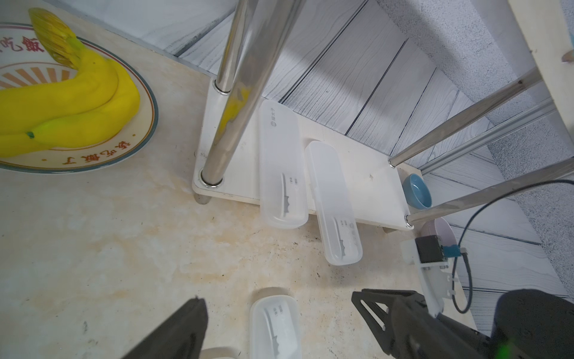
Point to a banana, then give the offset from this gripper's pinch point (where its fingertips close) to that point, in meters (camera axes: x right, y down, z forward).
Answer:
(78, 102), offset (-0.227, -0.137, 0.116)

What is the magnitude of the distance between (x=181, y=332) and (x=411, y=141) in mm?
815

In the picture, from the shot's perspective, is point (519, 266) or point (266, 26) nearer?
point (266, 26)

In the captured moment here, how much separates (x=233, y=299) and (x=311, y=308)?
137 millimetres

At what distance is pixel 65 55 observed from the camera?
10.08 inches

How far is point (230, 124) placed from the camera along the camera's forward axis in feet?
0.59

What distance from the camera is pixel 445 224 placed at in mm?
609

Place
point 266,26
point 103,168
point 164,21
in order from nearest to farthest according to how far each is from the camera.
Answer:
point 266,26 < point 103,168 < point 164,21

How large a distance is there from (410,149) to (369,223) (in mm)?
237

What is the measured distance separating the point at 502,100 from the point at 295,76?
0.41 metres

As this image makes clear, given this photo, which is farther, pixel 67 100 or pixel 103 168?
pixel 103 168

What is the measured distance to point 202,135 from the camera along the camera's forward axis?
0.916ft

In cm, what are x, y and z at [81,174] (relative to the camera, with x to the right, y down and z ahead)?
(-25.7, -1.8, 24.2)

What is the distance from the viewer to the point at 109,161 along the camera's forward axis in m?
0.24

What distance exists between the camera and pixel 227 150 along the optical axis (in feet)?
0.67

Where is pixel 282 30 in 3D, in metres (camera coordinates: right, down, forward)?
(-0.007, -0.086, 0.116)

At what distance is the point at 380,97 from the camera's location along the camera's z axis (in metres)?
0.54

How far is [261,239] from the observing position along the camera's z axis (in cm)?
33.8
